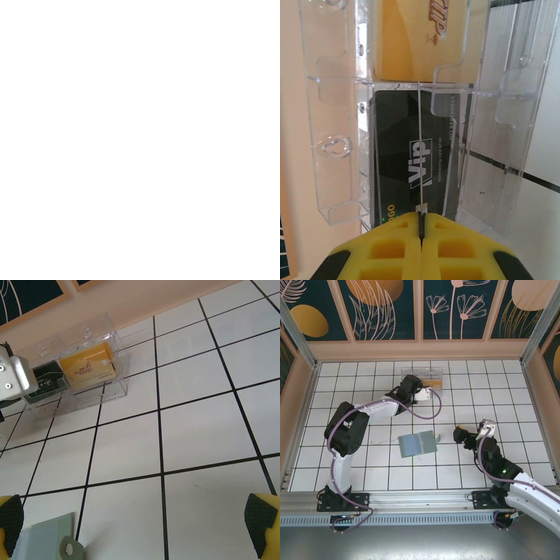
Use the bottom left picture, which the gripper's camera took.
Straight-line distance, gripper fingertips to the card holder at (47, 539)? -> 21.4 cm.
